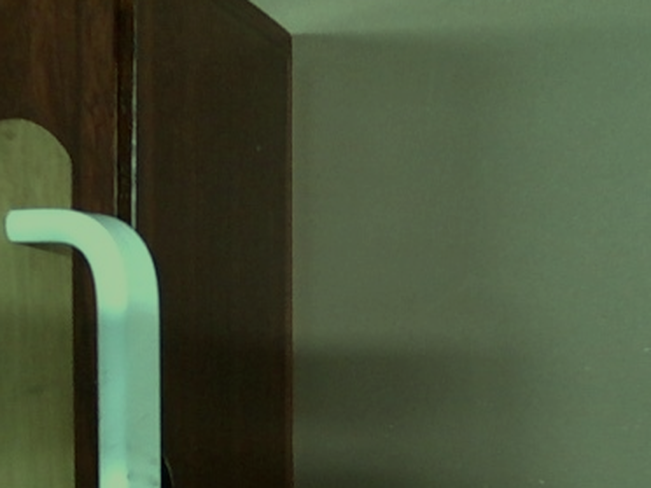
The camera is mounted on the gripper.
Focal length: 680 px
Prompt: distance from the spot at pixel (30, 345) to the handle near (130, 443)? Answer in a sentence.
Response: The direct distance between the spot at pixel (30, 345) and the handle near (130, 443) works out to 0.035 m.

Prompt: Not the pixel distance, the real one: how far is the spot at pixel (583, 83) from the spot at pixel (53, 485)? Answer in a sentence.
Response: The straight-line distance between the spot at pixel (583, 83) and the spot at pixel (53, 485) is 0.220 m.

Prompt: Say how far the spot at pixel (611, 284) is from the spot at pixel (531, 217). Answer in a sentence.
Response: A straight line from the spot at pixel (611, 284) to the spot at pixel (531, 217) would be 0.038 m long.

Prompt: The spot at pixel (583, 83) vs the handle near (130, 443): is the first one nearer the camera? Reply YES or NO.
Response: NO

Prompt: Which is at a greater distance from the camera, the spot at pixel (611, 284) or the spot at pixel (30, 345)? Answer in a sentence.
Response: Between the spot at pixel (30, 345) and the spot at pixel (611, 284), the one that lies farther from the camera is the spot at pixel (611, 284).

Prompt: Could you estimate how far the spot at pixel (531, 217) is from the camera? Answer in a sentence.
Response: Seen from the camera, the spot at pixel (531, 217) lies at a depth of 0.259 m.

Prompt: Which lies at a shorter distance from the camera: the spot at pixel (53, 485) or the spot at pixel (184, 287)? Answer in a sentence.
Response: Of the spot at pixel (53, 485) and the spot at pixel (184, 287), the one in front from the camera's view is the spot at pixel (53, 485).

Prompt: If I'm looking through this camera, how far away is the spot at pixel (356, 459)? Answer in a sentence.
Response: From where the picture was taken, the spot at pixel (356, 459) is about 0.281 m away.

